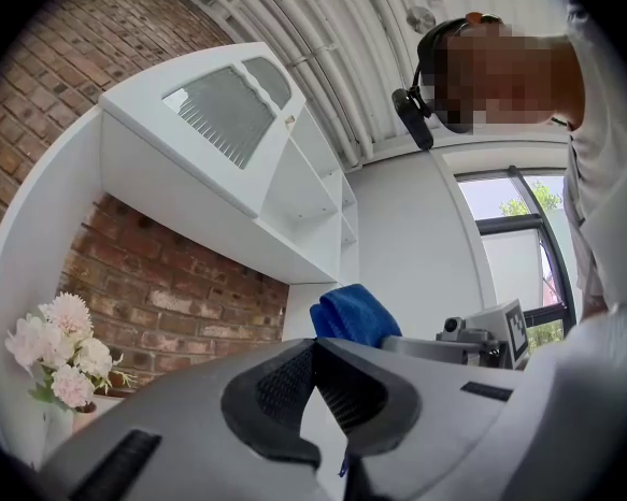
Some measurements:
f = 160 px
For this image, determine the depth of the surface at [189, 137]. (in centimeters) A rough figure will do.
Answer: 17 centimeters
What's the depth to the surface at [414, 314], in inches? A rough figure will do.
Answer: 36 inches
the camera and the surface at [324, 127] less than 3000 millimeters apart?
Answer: yes
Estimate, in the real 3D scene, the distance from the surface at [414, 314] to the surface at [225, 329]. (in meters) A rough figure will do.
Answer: 1.05 meters
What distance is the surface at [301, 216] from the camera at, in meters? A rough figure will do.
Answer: 0.78 meters
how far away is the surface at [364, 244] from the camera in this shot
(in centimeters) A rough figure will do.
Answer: 130 centimeters
